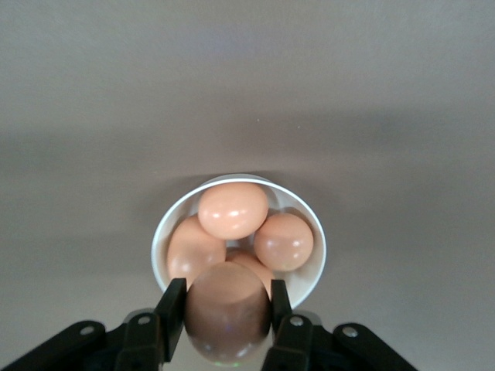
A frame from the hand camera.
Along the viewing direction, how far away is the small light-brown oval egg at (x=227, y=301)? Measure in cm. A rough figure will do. 13 cm
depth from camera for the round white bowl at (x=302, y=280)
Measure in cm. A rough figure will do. 22 cm
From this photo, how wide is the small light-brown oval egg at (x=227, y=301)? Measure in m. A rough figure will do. 0.04 m
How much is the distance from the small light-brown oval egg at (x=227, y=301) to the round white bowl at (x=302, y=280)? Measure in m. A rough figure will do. 0.11 m
